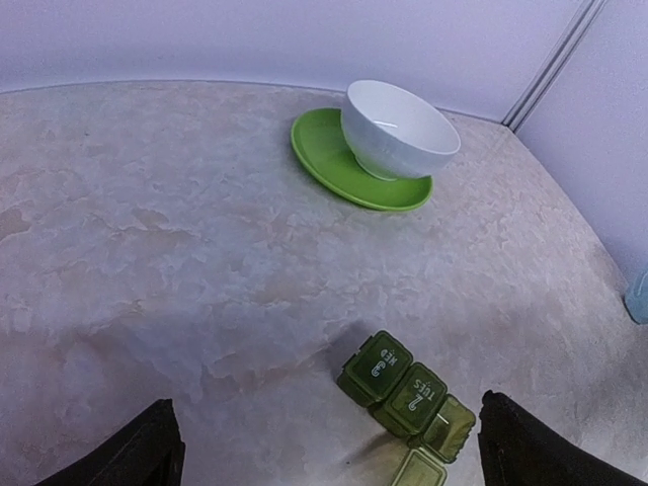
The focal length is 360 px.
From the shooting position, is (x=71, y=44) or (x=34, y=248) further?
(x=71, y=44)

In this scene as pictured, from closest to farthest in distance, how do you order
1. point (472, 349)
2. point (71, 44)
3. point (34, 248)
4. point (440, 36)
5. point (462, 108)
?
point (34, 248) < point (472, 349) < point (71, 44) < point (440, 36) < point (462, 108)

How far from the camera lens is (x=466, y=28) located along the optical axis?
46.4 cm

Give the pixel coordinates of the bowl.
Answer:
(398,130)

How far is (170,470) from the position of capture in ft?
0.274

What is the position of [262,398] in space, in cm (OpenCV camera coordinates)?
(-3.5, 8.6, 18.5)

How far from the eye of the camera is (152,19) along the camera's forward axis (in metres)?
0.307

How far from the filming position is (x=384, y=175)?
33.0cm

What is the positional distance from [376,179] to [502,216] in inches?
7.09

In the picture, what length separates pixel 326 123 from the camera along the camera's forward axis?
0.361 m

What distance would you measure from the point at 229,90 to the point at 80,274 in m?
0.266

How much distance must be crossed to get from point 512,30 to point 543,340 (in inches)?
20.50

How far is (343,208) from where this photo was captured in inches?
12.09

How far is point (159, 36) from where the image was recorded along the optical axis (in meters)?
0.328

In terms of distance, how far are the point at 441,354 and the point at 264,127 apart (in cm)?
26.6

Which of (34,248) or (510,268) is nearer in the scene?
(34,248)

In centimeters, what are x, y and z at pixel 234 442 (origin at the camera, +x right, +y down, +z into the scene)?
(-4.8, 10.5, 16.4)

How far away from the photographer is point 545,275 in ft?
1.179

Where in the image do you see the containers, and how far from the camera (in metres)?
[405,397], 0.187 metres
